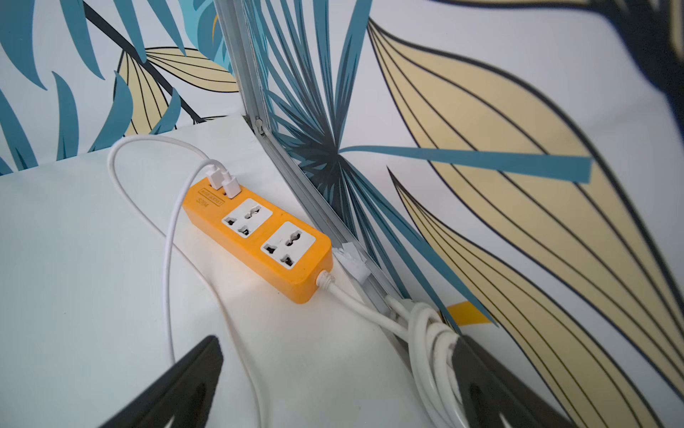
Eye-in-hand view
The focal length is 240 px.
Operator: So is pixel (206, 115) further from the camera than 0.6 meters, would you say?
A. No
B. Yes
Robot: A. No
